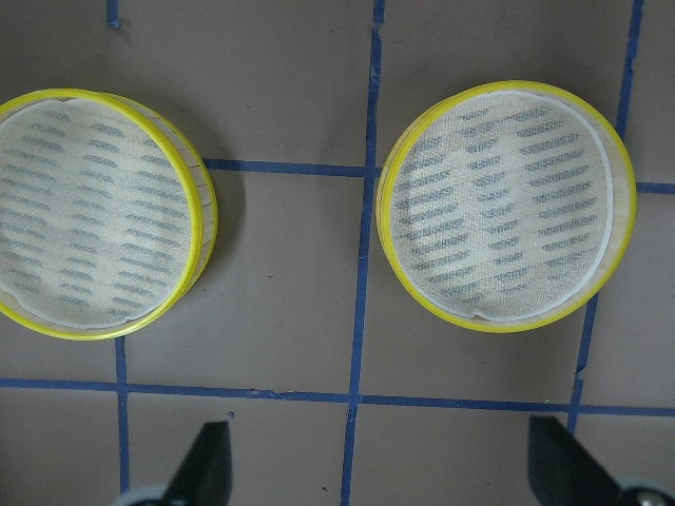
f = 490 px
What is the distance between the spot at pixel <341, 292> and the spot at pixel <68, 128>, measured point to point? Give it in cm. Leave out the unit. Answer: 29.4
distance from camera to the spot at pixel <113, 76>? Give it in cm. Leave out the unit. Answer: 45.2
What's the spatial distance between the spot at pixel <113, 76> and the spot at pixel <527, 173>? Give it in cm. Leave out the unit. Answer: 39.6
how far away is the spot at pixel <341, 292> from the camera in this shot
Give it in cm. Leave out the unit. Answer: 49.8
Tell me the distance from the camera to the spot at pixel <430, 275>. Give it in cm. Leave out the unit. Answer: 47.1
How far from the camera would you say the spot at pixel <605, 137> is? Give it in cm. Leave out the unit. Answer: 42.6
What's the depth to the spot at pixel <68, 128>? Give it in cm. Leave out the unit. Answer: 43.2
